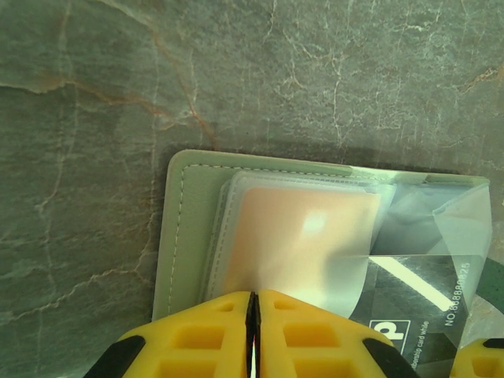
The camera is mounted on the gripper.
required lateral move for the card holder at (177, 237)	left
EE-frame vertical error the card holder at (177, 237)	2.5 centimetres up
